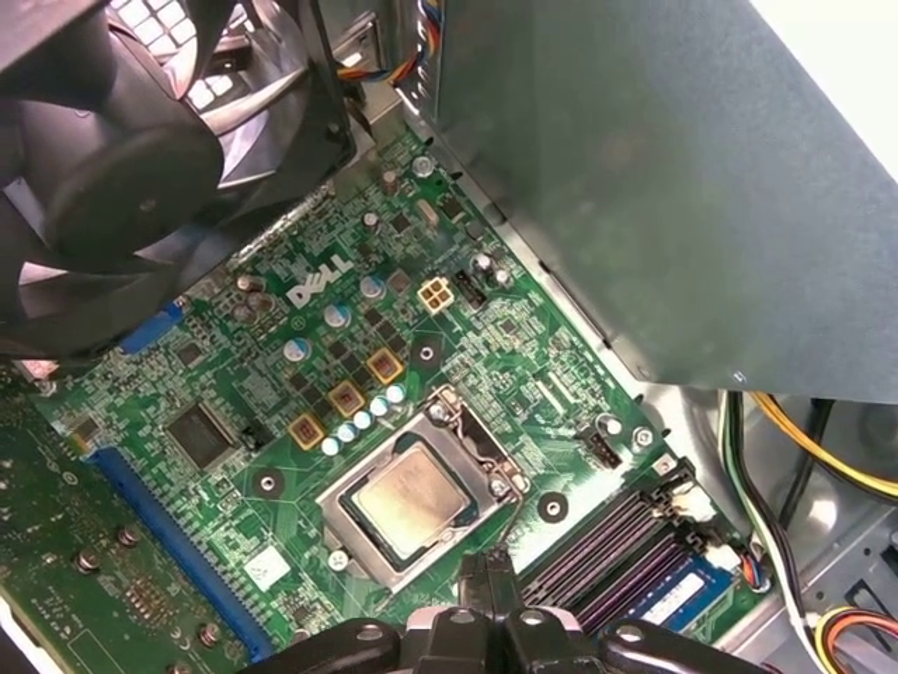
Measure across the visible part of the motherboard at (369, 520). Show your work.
Real size ≈ 16.3 cm
Endpoints: (234, 632), (587, 341)
Size in the image = √((587 - 234)² + (632 - 341)²) = 457 px
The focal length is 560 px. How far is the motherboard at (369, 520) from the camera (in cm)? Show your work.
Distance = focal length × real size / size in the image = 560 × 16.3 / 457 = 20.0 cm
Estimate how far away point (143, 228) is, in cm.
11.5
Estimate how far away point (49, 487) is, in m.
0.16
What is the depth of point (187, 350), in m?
0.20
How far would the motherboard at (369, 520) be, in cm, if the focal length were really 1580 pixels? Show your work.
Distance = focal length × real size / size in the image = 1580 × 16.3 / 457 = 56.4 cm
